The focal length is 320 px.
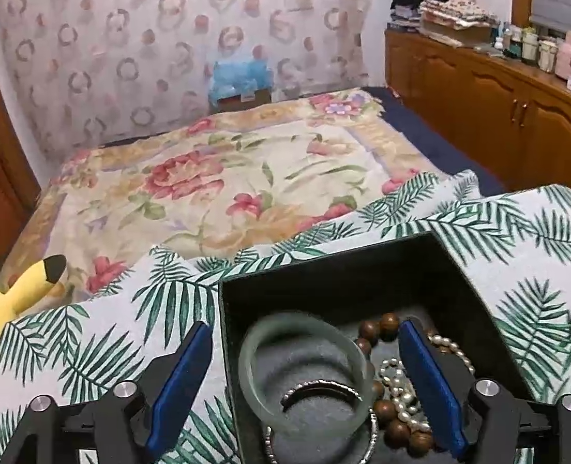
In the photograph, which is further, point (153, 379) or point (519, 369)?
point (519, 369)

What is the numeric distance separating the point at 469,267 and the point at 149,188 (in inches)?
36.11

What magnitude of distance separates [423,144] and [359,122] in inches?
10.19

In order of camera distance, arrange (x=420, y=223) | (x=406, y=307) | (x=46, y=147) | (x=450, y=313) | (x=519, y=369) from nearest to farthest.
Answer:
(x=519, y=369) < (x=450, y=313) < (x=406, y=307) < (x=420, y=223) < (x=46, y=147)

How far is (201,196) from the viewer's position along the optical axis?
844mm

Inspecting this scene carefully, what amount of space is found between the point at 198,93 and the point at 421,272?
1903mm

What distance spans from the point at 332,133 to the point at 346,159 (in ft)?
0.629

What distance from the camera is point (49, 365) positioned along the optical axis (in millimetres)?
191

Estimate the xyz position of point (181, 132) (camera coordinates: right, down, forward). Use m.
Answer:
(-0.420, -0.399, 1.191)

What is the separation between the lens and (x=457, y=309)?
155 mm

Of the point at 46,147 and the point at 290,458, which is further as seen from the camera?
the point at 46,147

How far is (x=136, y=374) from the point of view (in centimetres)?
18.7

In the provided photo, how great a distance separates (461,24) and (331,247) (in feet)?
5.041

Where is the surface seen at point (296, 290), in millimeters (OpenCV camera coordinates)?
(6, 33, 175)

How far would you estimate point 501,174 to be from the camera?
3.963ft

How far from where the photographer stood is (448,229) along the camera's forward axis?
0.822 ft

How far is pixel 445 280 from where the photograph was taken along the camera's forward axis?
16.4cm

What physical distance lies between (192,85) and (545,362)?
198.8 centimetres

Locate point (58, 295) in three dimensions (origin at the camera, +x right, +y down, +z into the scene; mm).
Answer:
(-514, 135, 572)

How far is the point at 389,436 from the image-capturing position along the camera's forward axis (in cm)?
13.5

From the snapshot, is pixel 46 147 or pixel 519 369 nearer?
pixel 519 369

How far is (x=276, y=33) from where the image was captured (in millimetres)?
1638

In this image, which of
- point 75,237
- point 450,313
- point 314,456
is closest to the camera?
point 314,456
